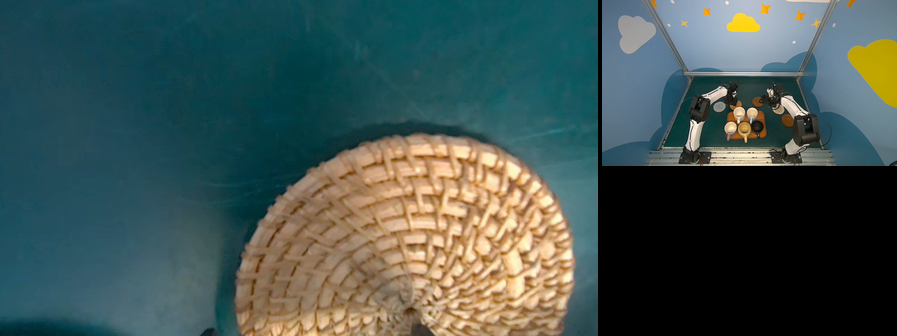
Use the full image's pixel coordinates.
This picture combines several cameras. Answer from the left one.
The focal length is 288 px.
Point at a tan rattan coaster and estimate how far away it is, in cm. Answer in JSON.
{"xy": [422, 238], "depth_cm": 8.4}
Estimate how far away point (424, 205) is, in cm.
8.1
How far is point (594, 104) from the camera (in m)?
0.076
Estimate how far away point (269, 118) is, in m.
0.075
